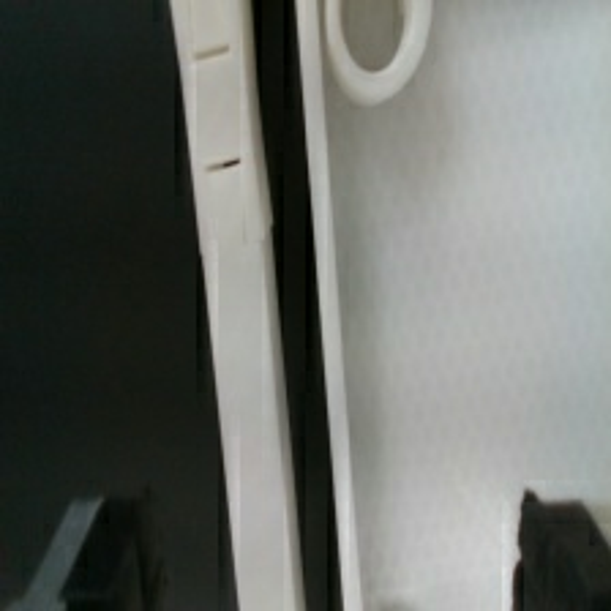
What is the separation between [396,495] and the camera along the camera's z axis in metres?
0.178

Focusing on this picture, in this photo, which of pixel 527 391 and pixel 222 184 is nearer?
pixel 222 184

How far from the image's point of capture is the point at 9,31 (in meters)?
0.163

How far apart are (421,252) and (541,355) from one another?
0.174 ft

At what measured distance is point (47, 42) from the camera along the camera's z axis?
164 mm

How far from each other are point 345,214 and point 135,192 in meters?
0.082

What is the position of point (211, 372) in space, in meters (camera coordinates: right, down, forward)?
(-0.040, 0.016, 0.174)

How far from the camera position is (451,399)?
0.173 metres

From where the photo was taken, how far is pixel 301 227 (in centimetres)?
17.0

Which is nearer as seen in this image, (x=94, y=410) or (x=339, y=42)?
(x=339, y=42)

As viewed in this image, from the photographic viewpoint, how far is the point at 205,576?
0.603ft

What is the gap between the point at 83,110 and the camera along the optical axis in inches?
6.53

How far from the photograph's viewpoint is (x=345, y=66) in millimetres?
136

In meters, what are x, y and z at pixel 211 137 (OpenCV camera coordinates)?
(-0.031, -0.029, 0.138)

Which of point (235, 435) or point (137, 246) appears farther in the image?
point (137, 246)

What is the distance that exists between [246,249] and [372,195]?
52 mm

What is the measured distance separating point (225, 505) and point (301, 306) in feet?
0.185
